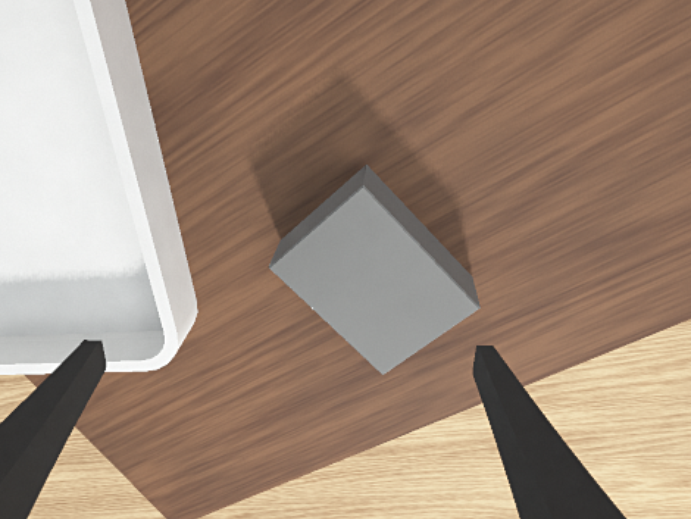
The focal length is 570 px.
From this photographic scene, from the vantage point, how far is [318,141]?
258 millimetres

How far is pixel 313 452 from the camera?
1.119ft

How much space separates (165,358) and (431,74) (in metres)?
0.184

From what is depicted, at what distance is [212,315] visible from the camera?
304 mm

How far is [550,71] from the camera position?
0.238 metres

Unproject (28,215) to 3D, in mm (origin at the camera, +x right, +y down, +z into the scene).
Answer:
(-161, -22, 283)

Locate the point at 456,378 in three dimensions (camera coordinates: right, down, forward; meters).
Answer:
(0.060, 0.064, 0.309)

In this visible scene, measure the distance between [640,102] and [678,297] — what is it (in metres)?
0.099

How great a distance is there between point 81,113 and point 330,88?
0.380ft

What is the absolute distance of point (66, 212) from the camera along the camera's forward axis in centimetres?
28.1

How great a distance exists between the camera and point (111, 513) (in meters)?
0.382

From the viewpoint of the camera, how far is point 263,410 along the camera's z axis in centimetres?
33.0

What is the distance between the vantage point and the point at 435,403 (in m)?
0.318

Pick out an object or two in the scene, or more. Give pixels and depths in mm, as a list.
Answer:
- tray [6,146]: 268 mm
- block [375,272]: 250 mm

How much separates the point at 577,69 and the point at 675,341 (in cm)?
14.7
